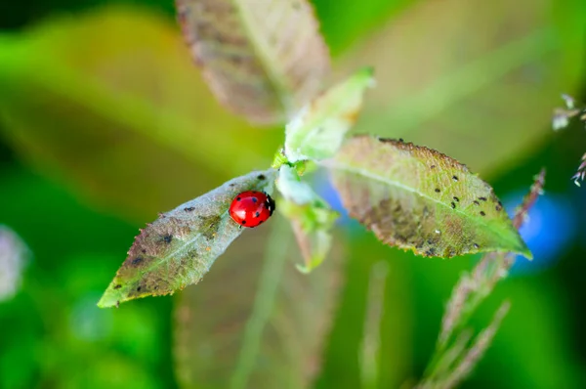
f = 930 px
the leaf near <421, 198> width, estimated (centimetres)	1.5
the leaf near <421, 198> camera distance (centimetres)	13.9
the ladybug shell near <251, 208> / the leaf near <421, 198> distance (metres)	0.026
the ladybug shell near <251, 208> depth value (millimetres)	145
